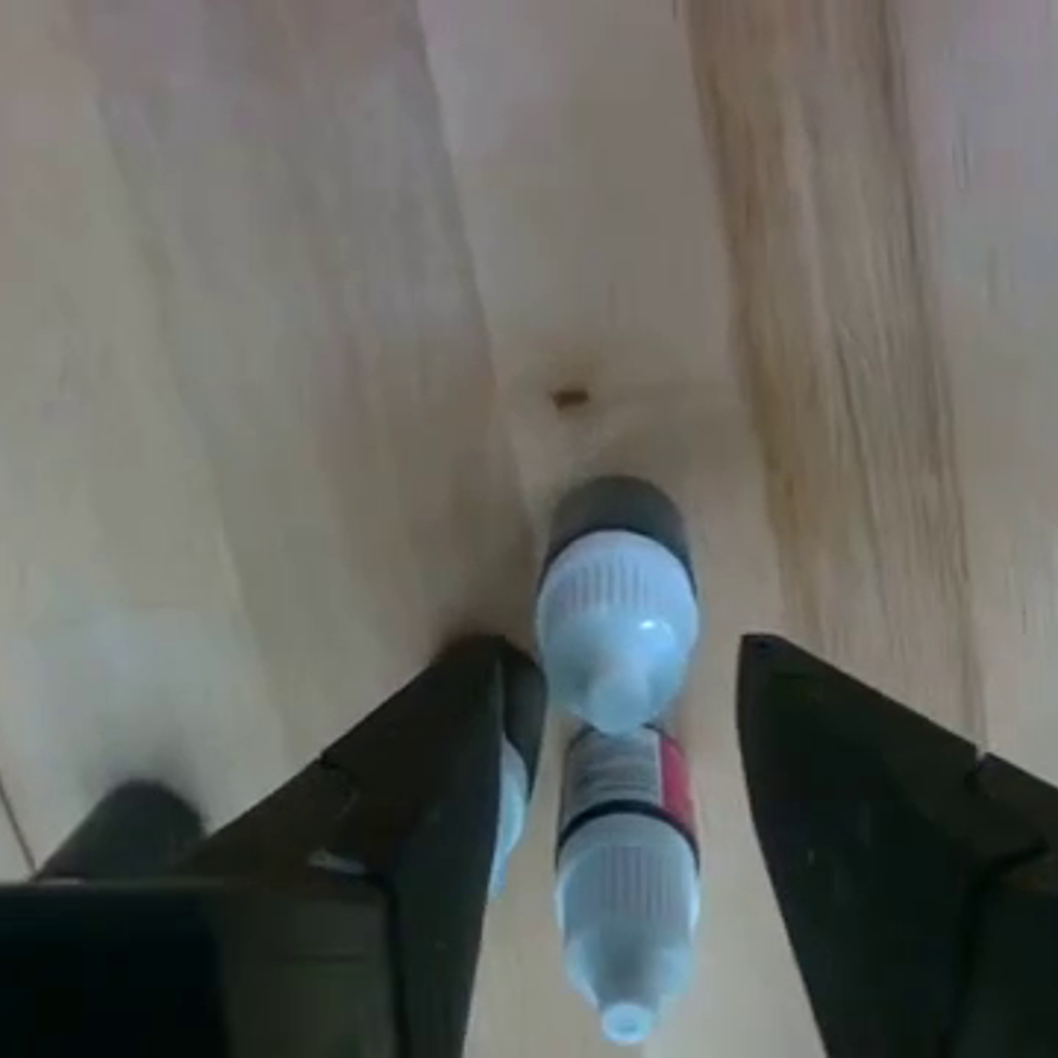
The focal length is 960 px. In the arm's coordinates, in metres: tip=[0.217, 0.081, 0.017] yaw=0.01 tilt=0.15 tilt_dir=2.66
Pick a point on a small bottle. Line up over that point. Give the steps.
Small bottle: at (627, 809)
Spot straight below the gripper: (639, 688)
Offset right in the picture: about -0.001 m
Offset up in the picture: about -0.018 m
Picture right, in the arm's axes = (cos(yaw), sin(yaw)) = (cos(0.01), sin(0.01)) = (1.000, 0.010)
Picture up, in the arm's axes = (-sin(yaw), cos(yaw)) = (-0.010, 1.000)
Move = offset right * picture right + offset up * picture up = -0.001 * (1.000, 0.010) + (-0.018) * (-0.010, 1.000) = (-0.001, -0.018) m
New position = tip + move = (0.217, 0.081) + (-0.001, -0.018) = (0.216, 0.063) m
Distance to move = sqrt((-0.001)^2 + (-0.018)^2) = 0.018 m
Lined up before moving (within 0.02 m)? 0.018 < 0.02, so yes
